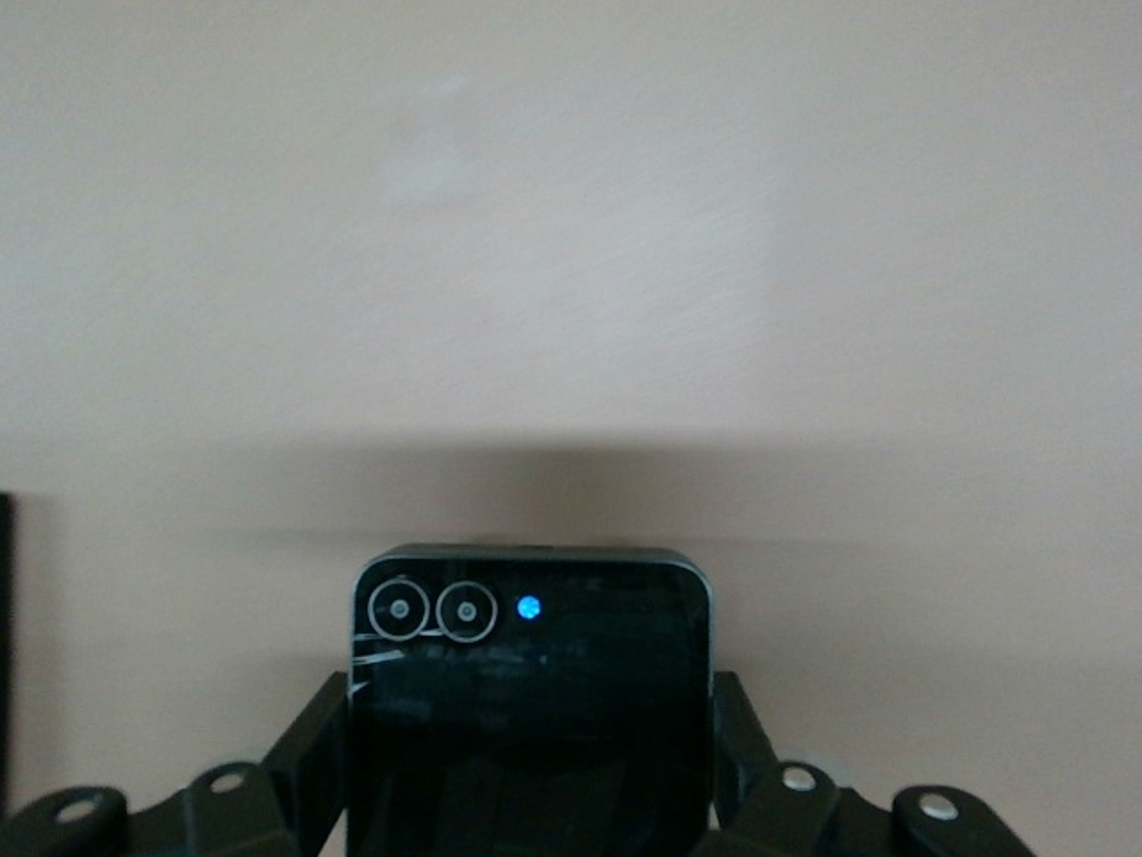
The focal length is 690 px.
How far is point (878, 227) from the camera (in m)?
0.179
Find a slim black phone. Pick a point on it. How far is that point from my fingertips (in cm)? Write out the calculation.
Where the fingertips would meet: at (533, 697), depth ~ 16.4 cm
Slim black phone: at (529, 682), depth ~ 13.2 cm
Forward = object depth - fingertip depth = 13.2 - 16.4 = -3.2 cm
Right of the fingertips ~ 0.1 cm
Down from the fingertips ~ -1.5 cm
Distance = sqrt(forward**2 + right**2 + down**2) = sqrt((-3.2)**2 + 0.1**2 + (-1.5)**2) = 3.5 cm
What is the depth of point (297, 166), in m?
0.180
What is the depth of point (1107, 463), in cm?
18.5
